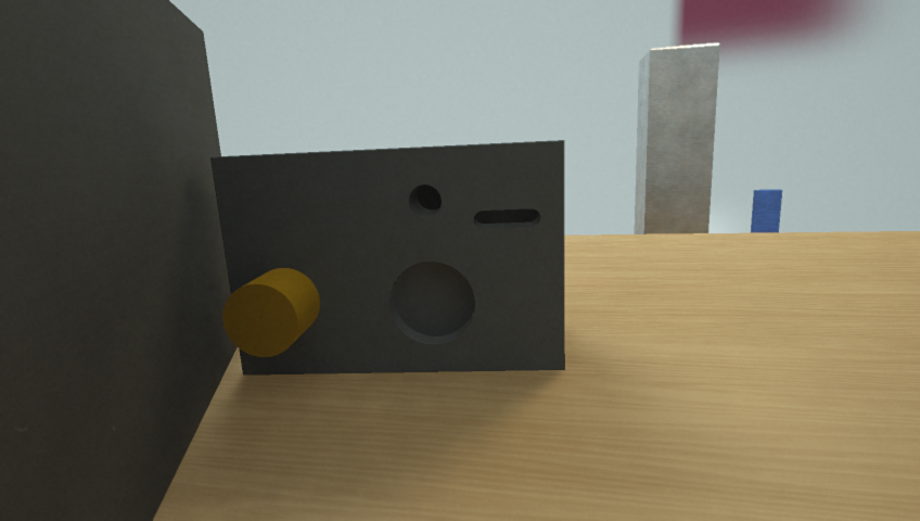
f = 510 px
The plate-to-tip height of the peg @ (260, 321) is 2.9 cm.
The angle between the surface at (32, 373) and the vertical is 0 degrees.
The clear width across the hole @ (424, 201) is 1.5 cm.
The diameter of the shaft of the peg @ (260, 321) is 3.3 cm.
